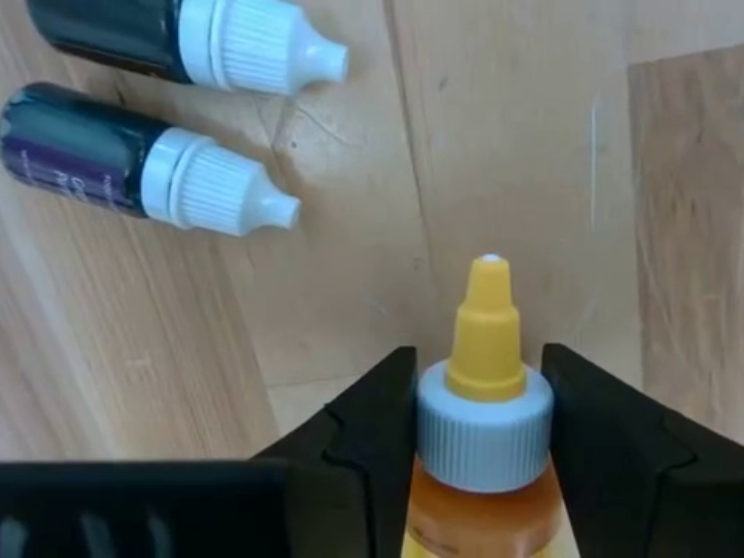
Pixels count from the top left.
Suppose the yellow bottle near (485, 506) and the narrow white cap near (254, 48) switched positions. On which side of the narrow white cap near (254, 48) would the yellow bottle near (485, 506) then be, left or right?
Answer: left
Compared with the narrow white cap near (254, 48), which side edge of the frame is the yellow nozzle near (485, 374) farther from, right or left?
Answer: left
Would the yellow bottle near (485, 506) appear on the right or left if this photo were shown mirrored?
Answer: left
